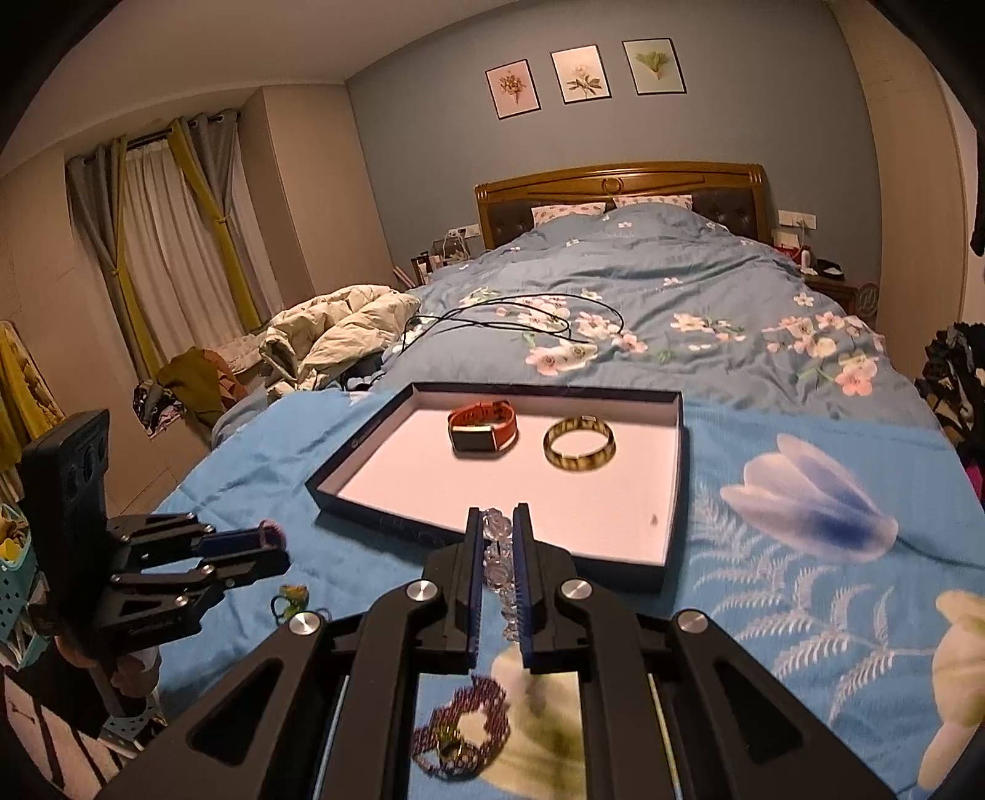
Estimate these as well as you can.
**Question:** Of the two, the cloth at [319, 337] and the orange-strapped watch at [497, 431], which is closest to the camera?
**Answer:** The orange-strapped watch

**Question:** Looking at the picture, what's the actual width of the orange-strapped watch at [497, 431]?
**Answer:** About 6.2 centimetres

